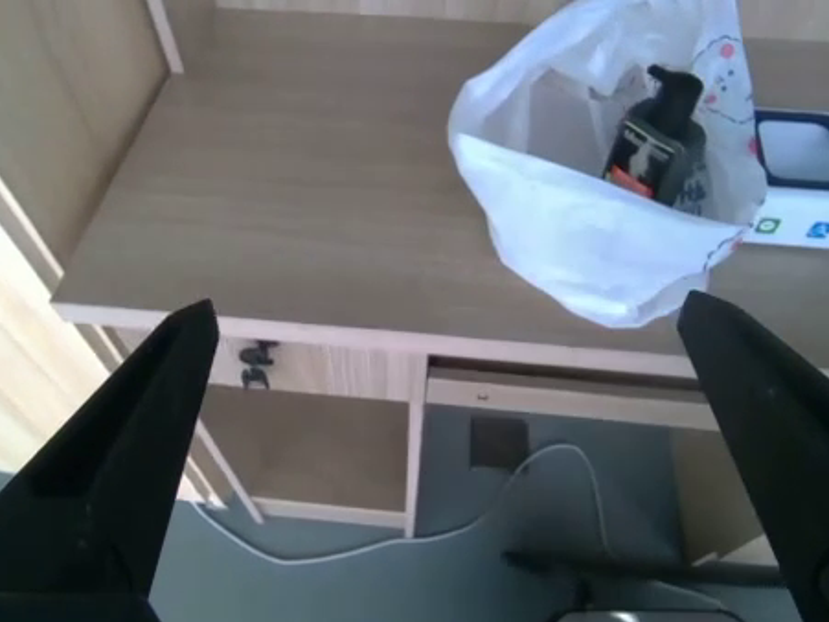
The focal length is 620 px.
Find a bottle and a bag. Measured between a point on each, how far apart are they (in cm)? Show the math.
Bottle: at (657, 149), depth ~ 49.0 cm
Bag: at (616, 251), depth ~ 45.1 cm
Offset in the image plane ~ 9.9 cm
Depth offset = 49.0 - 45.1 = 3.9 cm
Straight-line distance = sqrt(offset in the image plane**2 + depth offset**2) = sqrt(9.9**2 + 3.9**2) = 10.6 cm
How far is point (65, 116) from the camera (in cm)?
53.7
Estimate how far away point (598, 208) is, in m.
0.437
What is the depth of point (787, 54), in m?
0.725
